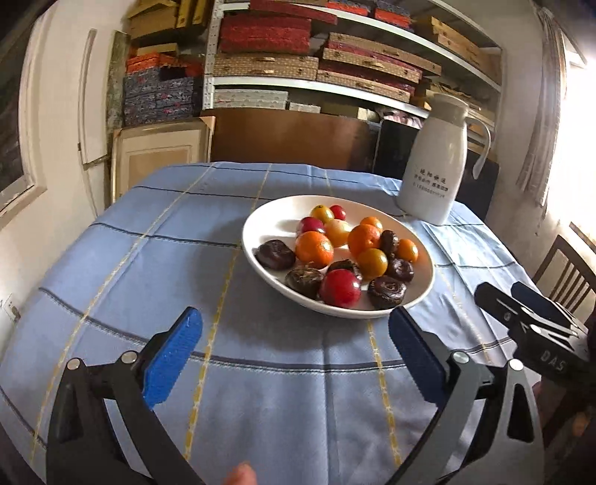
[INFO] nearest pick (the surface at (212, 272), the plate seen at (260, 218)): the surface at (212, 272)
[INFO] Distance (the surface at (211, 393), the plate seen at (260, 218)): 0.23 m
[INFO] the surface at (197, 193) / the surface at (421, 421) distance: 0.51 m
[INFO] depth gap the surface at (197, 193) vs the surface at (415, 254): 0.15 m
